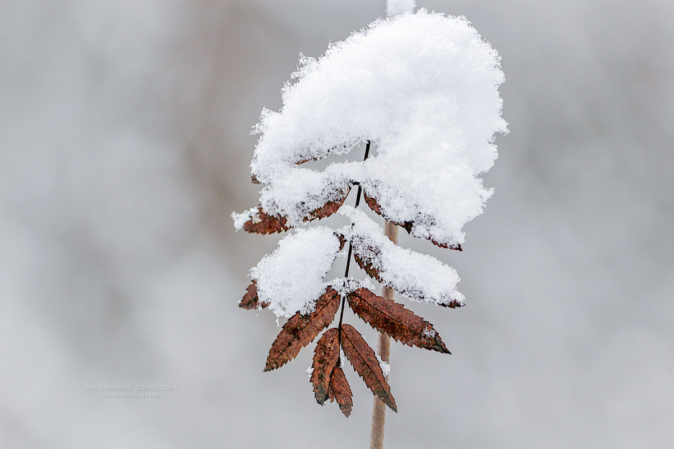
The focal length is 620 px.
- Camera-to-brown leaf seen at [395, 320] range, in cm? Reply in plain English.
- Looks like 20.0 cm.
- Say whether the leaf stem seen at [349, 256] is located less than 40 cm from the camera that shot this. (Y/N)
- Y
- What depth would a depth sensor at the camera report for the point at [458, 55], in cm? Reply in plain English.
- It's about 21.2 cm away.
- Is it more than 10 cm from the camera to the point at [442, 228]? (Y/N)
- Y
- I need the actual distance from the leaf stem seen at [349, 256] to the brown leaf seen at [395, 320], not the on-screen one. In cm, please. Reply in plain English.
- Best guess: 2.7 cm.
- What's the 3D distance the point at [363, 117] to the point at [442, 228], in cm? Reply in plain English.
- About 4.7 cm.
- Is the gap between the camera and the point at [394, 274] smaller than 8.4 cm? (Y/N)
- N
